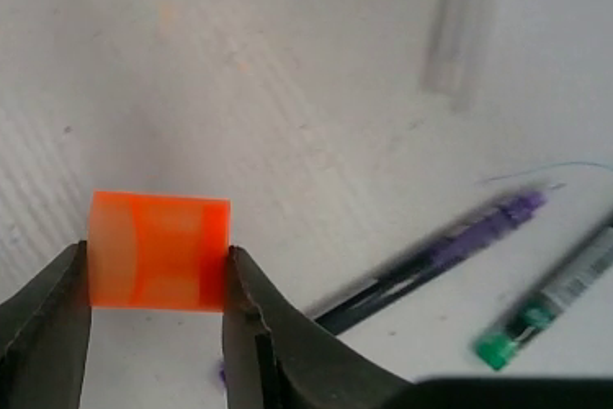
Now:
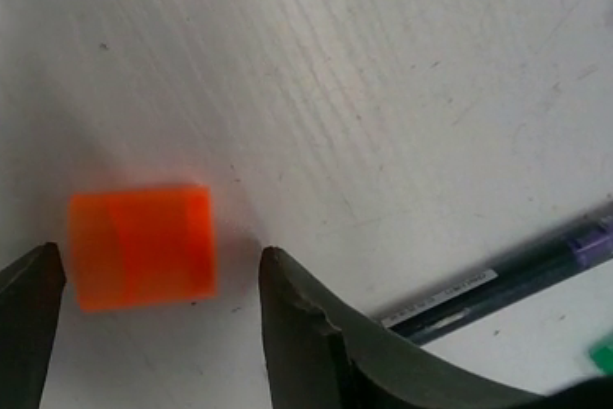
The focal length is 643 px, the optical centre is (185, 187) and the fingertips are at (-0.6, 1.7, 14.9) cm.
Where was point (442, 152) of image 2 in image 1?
[319, 190]
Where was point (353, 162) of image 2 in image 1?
[255, 202]
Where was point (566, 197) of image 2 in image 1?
[421, 218]
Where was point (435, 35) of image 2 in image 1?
[298, 106]
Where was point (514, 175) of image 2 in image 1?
[377, 205]
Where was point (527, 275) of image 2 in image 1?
[398, 280]
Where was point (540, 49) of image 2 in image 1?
[376, 111]
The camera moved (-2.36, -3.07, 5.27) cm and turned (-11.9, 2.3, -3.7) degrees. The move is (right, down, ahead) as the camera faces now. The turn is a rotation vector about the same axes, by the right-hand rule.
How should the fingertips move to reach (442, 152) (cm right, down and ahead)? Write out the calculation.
Same point in image 1: (319, 190)
Lens distortion: small
Without the rotation = (319, 190) rotated by (11.9, -2.3, 3.7) degrees = (298, 63)
Disparity in x = 298 − 442 = -144 px
Pixels from centre = 298 − 185 = 113 px
Depth = (focal length × move right − pixels from centre × move ahead) / disparity = (643 × (-2.36) − 113 × 5.27) / (-144) = (-1517.48 − 595.51) / (-144) = -2112.99 / (-144) = 14.7 cm
Right of the camera = (x − centre x) × depth / focal length = (442 − 185) × 14.7 / 643 = 5.9 cm
Down from the camera = (y − centre y) × depth / focal length = (152 − 187) × 14.7 / 643 = -0.8 cm
From the fingertips = (right, down, depth) − fingertips = (5.9, -0.8, 14.7) − (-0.6, 1.7, 14.9) = (6.5, -2.5, -0.2) cm
Between the fingers? no
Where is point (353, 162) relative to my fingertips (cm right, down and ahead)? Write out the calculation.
Same point in image 1: (255, 202)
Lens distortion: small
Without the rotation = (255, 202) rotated by (11.9, -2.3, 3.7) degrees = (233, 71)
Disparity in x = 233 − 353 = -120 px
Pixels from centre = 233 − 185 = 48 px
Depth = (focal length × move right − pixels from centre × move ahead) / disparity = (643 × (-2.36) − 48 × 5.27) / (-120) = (-1517.48 − 252.96) / (-120) = -1770.44 / (-120) = 14.8 cm
Right of the camera = (x − centre x) × depth / focal length = (353 − 185) × 14.8 / 643 = 3.9 cm
Down from the camera = (y − centre y) × depth / focal length = (162 − 187) × 14.8 / 643 = -0.6 cm
From the fingertips = (right, down, depth) − fingertips = (3.9, -0.6, 14.8) − (-0.6, 1.7, 14.9) = (4.5, -2.3, -0.1) cm
Between the fingers? no
